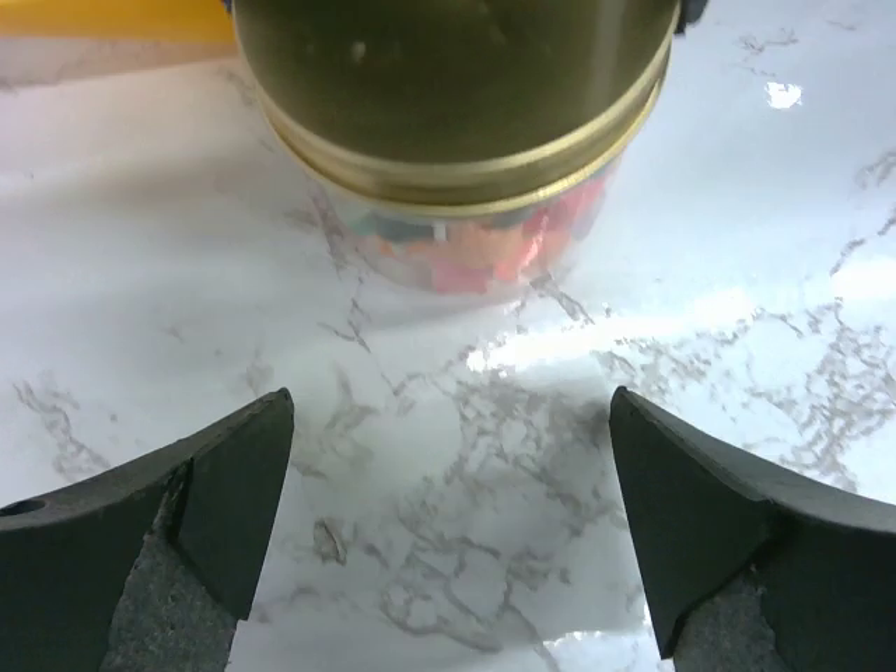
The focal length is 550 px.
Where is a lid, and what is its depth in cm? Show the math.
Location: (434, 104)
Edges: (263, 104), (647, 104)
Span in pixels = 647 - 263 = 384 px
Real span ≈ 6.9 cm
Distance from the camera = focal length × real span / span in pixels = 550 × 6.9 / 384 = 9.9 cm
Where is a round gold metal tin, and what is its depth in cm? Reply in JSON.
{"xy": [483, 188], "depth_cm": 9.4}
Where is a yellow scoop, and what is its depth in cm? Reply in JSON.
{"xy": [157, 21], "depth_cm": 13.9}
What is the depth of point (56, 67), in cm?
17.1
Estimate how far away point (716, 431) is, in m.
0.16
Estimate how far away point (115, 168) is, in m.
0.17
